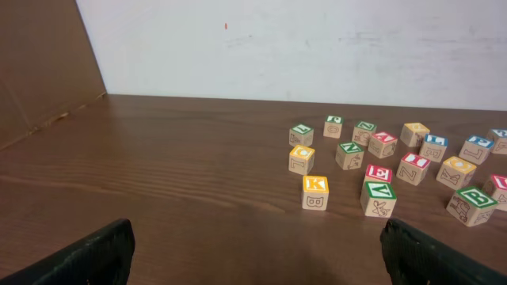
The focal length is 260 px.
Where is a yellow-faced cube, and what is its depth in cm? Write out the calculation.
Position in the image: (302, 155)
Edge pixels: (297, 172), (305, 146)
Size in pixels = sqrt((305 - 297)^2 + (172 - 146)^2) = 27 px
Actual size ≈ 4.0 cm
Depth = focal length * actual size / size in pixels = 260 * 4.0 / 27 = 38.5 cm
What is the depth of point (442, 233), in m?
0.284
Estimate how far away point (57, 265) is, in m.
0.065
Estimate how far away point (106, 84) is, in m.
0.687
